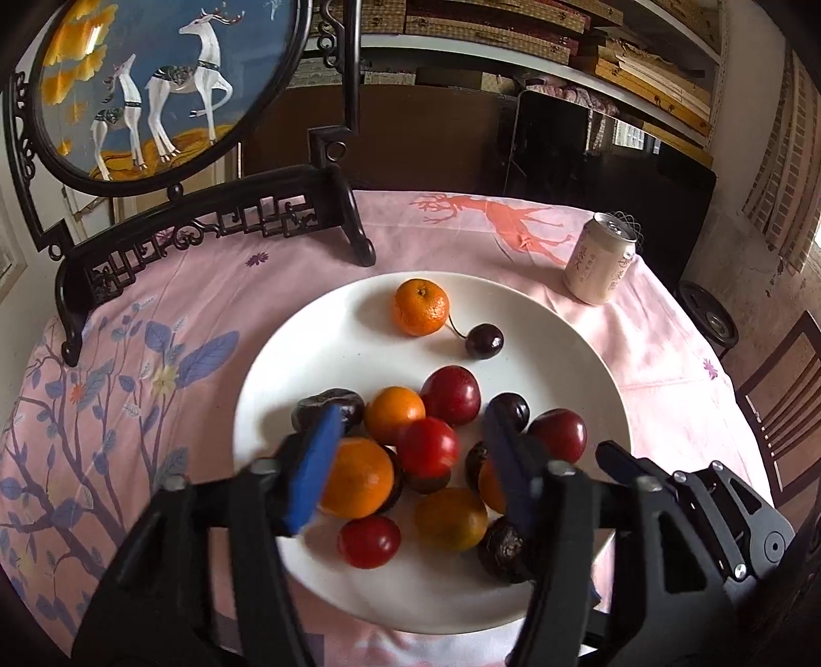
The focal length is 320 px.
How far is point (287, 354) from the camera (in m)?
0.206
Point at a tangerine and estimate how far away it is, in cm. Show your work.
Position in the image: (421, 307)
Opposite edges: (391, 307), (449, 307)
Size in pixels = 449 − 391 = 58 px
Real size ≈ 4.4 cm
Distance from the camera = focal length × real size / size in pixels = 320 × 4.4 / 58 = 24.3 cm
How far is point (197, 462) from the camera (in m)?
0.160
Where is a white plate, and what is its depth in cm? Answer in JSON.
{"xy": [329, 334], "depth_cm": 23.4}
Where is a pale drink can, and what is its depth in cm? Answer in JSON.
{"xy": [602, 259], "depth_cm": 27.3}
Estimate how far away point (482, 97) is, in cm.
76.3
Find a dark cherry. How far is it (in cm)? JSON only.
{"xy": [484, 340], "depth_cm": 22.8}
